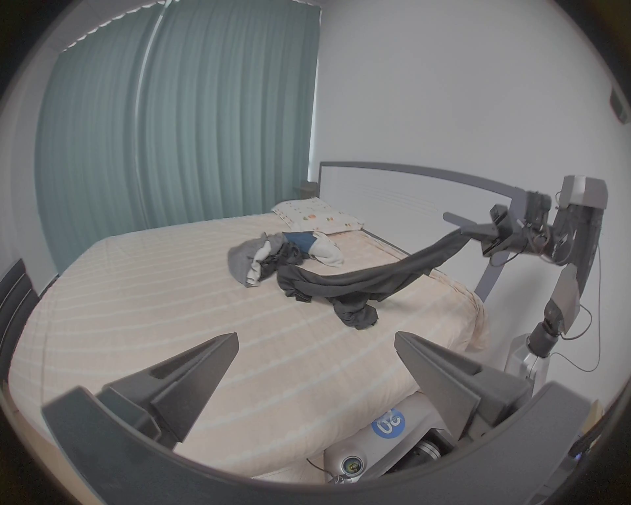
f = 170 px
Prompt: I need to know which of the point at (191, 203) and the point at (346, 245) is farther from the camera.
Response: the point at (191, 203)

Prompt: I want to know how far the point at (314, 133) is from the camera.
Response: about 152.3 centimetres

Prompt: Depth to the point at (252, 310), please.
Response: about 47.5 centimetres

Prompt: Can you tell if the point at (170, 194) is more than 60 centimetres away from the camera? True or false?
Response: true

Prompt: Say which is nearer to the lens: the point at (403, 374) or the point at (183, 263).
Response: the point at (403, 374)

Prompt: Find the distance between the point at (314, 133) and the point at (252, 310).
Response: about 174.6 centimetres

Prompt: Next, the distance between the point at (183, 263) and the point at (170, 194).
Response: about 112.3 centimetres

